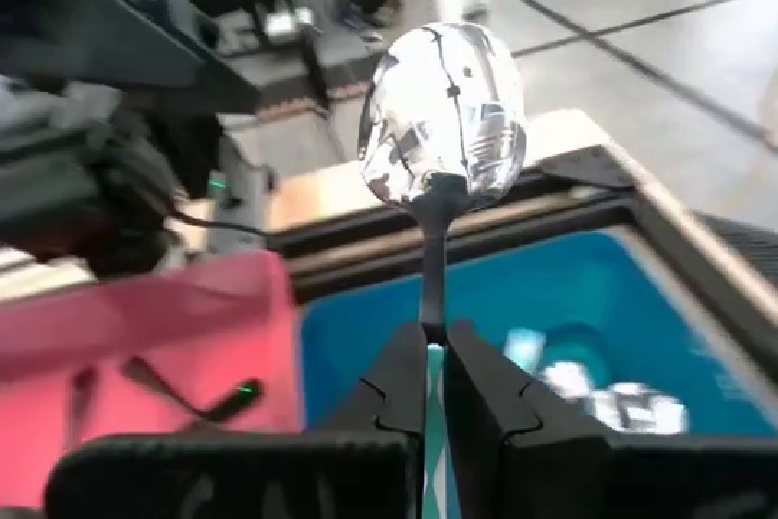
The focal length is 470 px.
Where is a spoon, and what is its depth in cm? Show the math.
Pixel: (441, 146)
Opposite edges: (358, 151), (499, 198)
Span in the image = sqrt((499 - 358)^2 + (198 - 151)^2) = 149 px
True span: about 3.4 cm
Distance from the camera = focal length * true span / span in the image = 470 * 3.4 / 149 = 10.7 cm
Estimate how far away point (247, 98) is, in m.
0.212
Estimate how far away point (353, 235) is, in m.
0.381
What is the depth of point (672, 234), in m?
0.323
